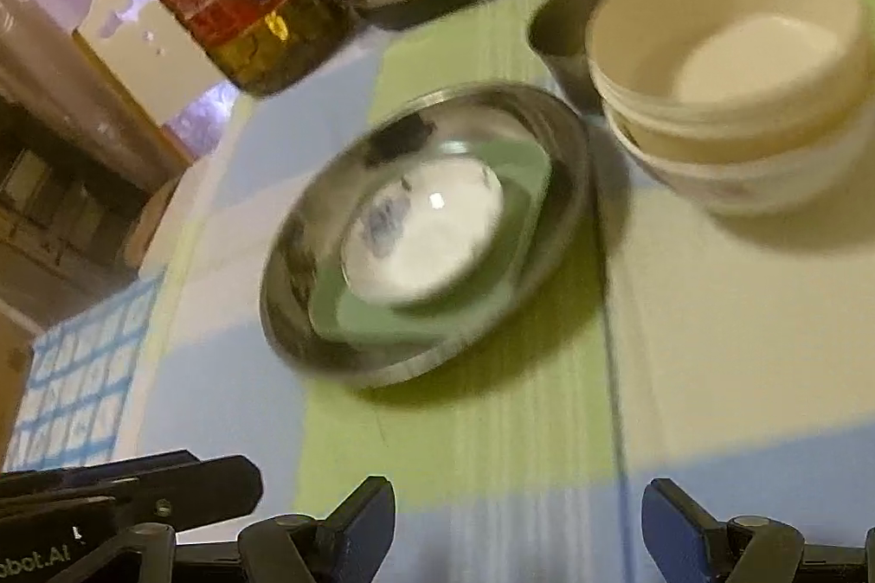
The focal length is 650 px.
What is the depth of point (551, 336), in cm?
30.9
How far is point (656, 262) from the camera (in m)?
0.299
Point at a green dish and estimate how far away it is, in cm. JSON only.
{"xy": [343, 317], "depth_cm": 37.8}
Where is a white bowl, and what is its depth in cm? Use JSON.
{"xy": [775, 184], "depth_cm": 22.7}
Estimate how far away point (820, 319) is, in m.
0.246
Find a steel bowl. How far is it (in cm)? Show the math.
Position in the image: (497, 111)
Opposite edges: (278, 355), (573, 112)
Size in the image = √((573 - 278)² + (355 - 112)²) = 382 px
Actual size ≈ 21.1 cm
Depth = focal length × actual size / size in the image = 650 × 21.1 / 382 = 35.9 cm
